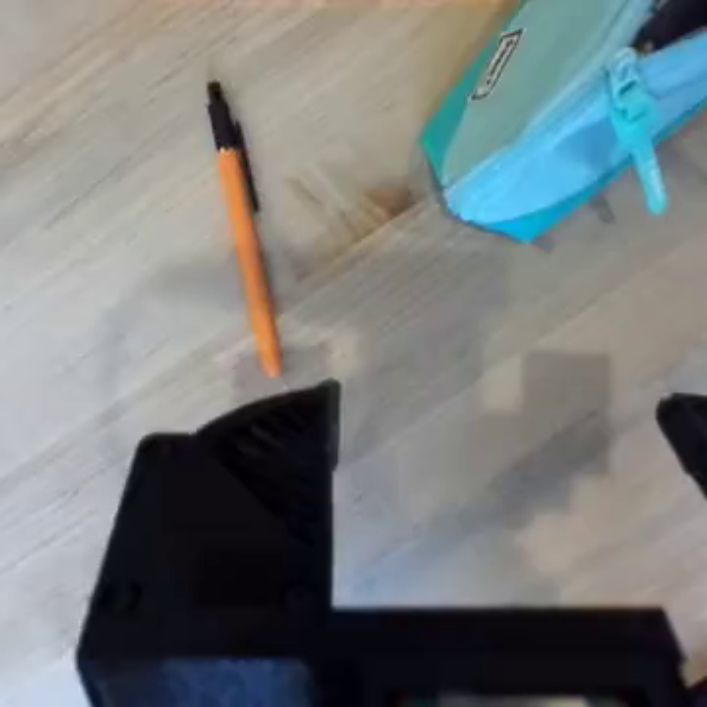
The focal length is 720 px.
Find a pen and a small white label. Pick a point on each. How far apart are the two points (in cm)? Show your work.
Pen: pixel (230, 140), depth ≈ 34.8 cm
Small white label: pixel (509, 42), depth ≈ 31.7 cm
Gap in the image plane ≈ 13.3 cm
Depth gap = 34.8 - 31.7 = 3.1 cm
Straight-line distance = sqrt(gap in the image plane^2 + depth gap^2) = sqrt(13.3^2 + 3.1^2) = 13.7 cm
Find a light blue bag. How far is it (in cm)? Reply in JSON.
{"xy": [562, 108], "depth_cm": 26.9}
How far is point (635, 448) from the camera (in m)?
0.365
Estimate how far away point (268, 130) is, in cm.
35.6
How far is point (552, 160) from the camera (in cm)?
29.7
